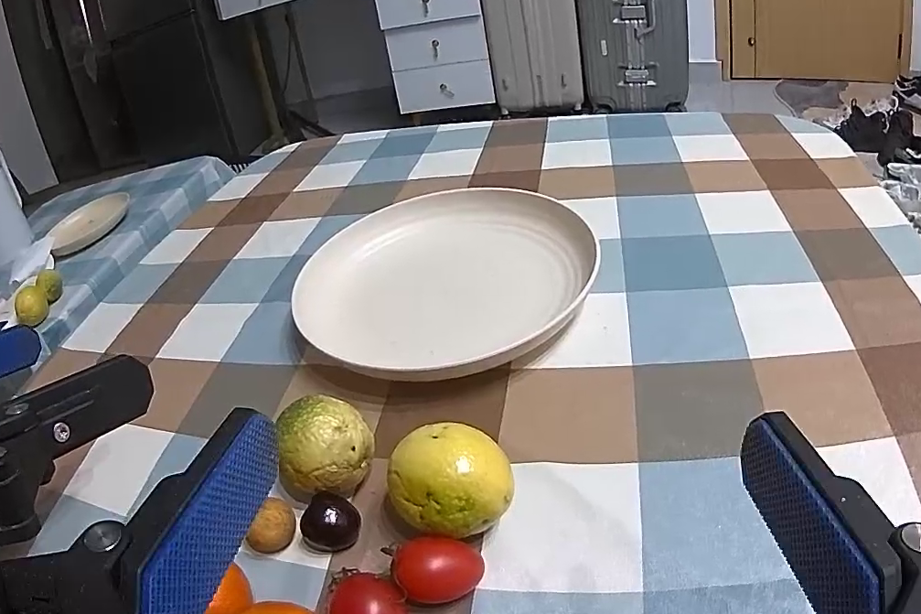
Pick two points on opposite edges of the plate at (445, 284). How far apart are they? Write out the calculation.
True span ~ 20.0 cm
Edges: (299, 330), (594, 238)
Span in pixels = sqrt((594 - 299)**2 + (330 - 238)**2) = 309 px
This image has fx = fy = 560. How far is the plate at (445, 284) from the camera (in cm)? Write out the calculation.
Distance from the camera = focal length * true span / span in pixels = 560 * 20.0 / 309 = 36.2 cm
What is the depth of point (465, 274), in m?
0.388
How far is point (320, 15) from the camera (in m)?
2.389
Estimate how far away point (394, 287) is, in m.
0.384
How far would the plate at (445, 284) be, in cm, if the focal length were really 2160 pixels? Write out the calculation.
Distance from the camera = focal length * true span / span in pixels = 2160 * 20.0 / 309 = 139.8 cm
